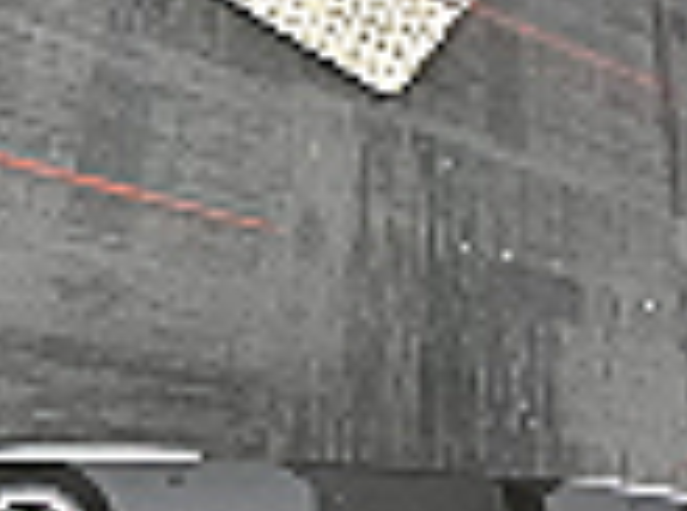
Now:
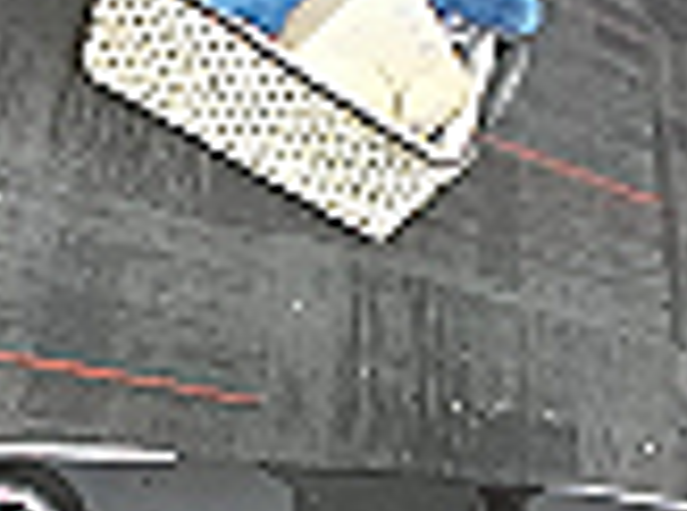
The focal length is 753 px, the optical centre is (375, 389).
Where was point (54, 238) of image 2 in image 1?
[88, 71]
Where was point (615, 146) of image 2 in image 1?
[615, 29]
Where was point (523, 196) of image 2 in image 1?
[526, 69]
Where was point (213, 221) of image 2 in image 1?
[234, 69]
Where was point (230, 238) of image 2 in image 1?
[250, 85]
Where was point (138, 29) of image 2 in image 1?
out of view
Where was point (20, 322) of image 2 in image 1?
[61, 145]
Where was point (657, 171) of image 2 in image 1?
[657, 57]
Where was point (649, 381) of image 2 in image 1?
[650, 246]
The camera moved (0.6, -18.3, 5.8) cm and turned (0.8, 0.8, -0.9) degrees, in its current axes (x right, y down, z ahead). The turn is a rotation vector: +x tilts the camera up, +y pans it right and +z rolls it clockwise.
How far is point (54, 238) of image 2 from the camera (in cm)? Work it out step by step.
In image 1: (88, 71)
Lens distortion: small
With the camera's turn undone = (88, 71) rotated by (-0.8, -0.8, 0.9) degrees = (83, 77)
Shift in y = 77 - 238 = -161 px
Pixels from centre = 77 - 389 = -312 px
Depth = (focal length * move down - pixels from centre * move ahead) / shift = (753 * (-18.3) - (-312) * 5.8) / (-161) = (-13779.9 - (-1809.6)) / (-161) = -11970.3 / (-161) = 74.3 cm
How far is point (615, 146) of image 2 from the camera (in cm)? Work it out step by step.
In image 1: (615, 29)
Lens distortion: small
With the camera's turn undone = (615, 29) rotated by (-0.8, -0.8, 0.9) degrees = (607, 47)
Shift in y = 47 - 146 = -99 px
Pixels from centre = 47 - 389 = -342 px
Depth = (focal length * move down - pixels from centre * move ahead) / shift = (753 * (-18.3) - (-342) * 5.8) / (-99) = (-13779.9 - (-1983.6)) / (-99) = -11796.3 / (-99) = 119.2 cm
